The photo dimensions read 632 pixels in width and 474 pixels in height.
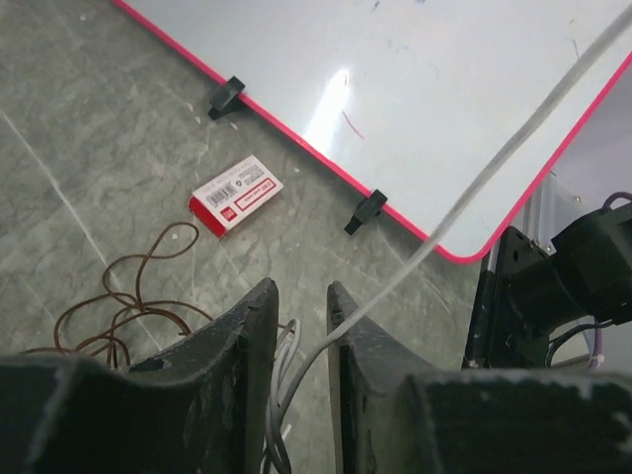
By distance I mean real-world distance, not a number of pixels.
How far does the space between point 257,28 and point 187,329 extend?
260 mm

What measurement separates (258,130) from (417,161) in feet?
0.47

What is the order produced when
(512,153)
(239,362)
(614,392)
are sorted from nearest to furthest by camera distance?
(614,392)
(239,362)
(512,153)

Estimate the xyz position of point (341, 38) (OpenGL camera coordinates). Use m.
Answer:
(0.022, 0.171, -0.366)

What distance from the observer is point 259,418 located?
0.10 metres

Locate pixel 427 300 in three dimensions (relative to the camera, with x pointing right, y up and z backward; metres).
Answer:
(0.099, -0.057, -0.380)

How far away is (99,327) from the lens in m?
0.25

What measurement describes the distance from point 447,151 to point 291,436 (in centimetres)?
25.2

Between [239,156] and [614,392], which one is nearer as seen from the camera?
[614,392]

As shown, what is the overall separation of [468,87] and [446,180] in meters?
0.08

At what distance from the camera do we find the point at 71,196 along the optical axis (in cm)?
27.9

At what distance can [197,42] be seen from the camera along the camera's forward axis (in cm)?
36.7

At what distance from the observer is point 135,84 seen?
0.35 metres

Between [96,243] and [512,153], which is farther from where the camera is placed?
[512,153]

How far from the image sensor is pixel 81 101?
1.044ft

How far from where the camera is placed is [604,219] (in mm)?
330

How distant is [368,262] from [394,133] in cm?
11.1

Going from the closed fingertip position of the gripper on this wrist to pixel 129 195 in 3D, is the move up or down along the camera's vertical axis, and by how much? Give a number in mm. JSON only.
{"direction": "up", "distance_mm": 48}

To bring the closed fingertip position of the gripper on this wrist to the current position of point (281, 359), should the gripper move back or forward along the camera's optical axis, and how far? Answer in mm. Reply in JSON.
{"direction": "forward", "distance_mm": 138}

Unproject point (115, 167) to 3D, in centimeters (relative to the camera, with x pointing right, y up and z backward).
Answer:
(-14.3, 4.9, -30.3)

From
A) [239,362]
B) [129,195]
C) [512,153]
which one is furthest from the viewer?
[512,153]

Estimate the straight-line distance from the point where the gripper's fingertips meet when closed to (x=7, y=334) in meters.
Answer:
0.18

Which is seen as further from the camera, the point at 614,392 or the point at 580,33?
the point at 580,33

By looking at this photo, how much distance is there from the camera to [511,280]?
16.71 inches

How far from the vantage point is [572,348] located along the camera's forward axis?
0.45 m

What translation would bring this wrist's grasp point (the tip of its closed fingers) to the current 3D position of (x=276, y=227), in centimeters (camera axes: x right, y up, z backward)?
(-2.7, 2.6, -19.3)
